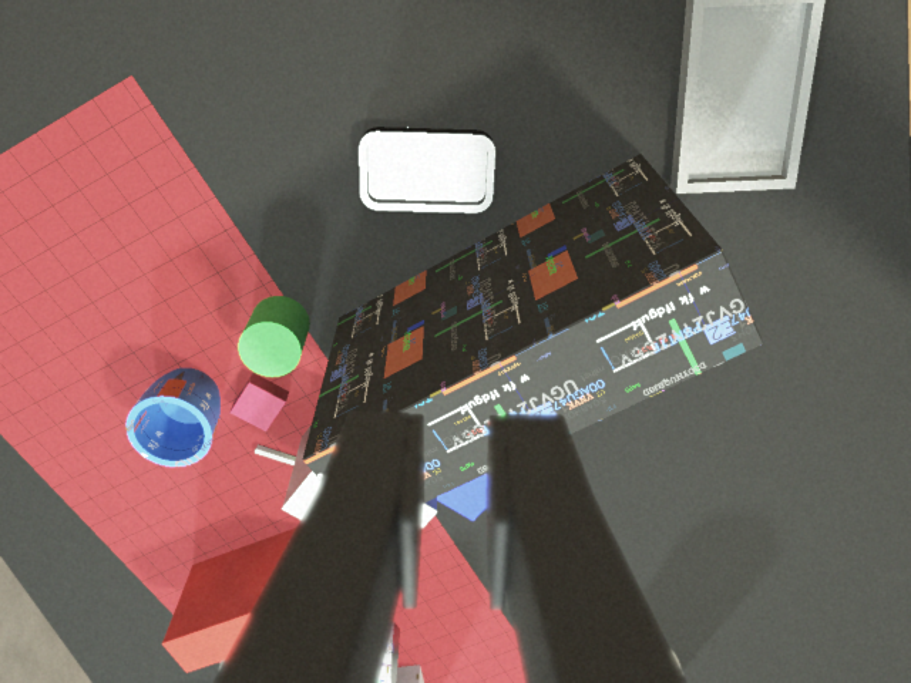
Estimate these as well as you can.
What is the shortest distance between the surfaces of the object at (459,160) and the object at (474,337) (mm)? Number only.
19
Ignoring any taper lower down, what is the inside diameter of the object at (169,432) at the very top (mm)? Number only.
42
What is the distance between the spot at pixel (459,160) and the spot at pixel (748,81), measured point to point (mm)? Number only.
159
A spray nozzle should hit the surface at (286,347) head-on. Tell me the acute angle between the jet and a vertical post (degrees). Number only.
0
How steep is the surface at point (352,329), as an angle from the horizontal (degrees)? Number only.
90
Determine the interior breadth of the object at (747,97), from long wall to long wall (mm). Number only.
55
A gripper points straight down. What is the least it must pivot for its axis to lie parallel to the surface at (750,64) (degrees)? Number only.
90
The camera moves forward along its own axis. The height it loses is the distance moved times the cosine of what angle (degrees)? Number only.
28
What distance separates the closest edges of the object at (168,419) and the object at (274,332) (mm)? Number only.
38
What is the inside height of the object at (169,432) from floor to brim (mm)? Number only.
36
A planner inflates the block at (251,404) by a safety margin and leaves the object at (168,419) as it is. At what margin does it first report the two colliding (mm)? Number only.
5
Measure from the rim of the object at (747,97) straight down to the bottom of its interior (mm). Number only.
8
